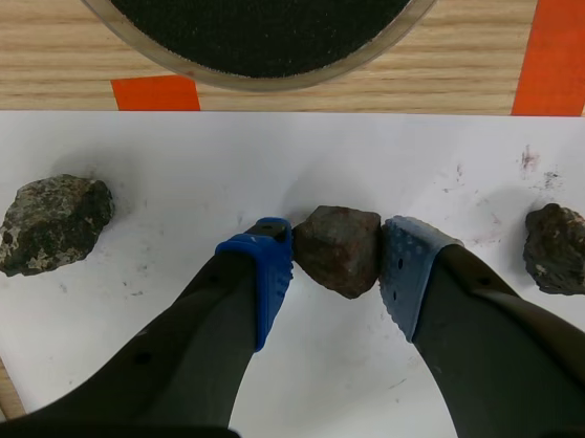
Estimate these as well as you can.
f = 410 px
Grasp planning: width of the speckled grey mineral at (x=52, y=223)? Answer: 26 mm
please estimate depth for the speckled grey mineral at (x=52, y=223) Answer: 94 mm
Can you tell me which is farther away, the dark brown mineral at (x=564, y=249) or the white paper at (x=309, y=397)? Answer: the white paper
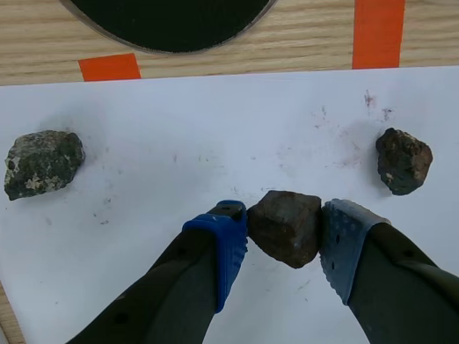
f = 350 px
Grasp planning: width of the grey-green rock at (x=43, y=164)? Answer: 27 mm
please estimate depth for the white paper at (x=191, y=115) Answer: 134 mm
